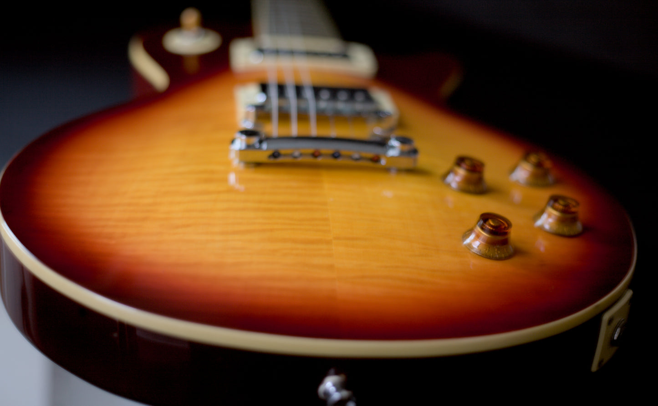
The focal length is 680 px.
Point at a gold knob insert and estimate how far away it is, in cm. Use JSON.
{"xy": [560, 216], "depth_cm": 35.3}
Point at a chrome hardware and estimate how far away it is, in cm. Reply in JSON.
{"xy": [323, 149], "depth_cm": 38.1}
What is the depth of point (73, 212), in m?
0.325
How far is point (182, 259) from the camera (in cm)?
30.3
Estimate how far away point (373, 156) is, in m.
0.390
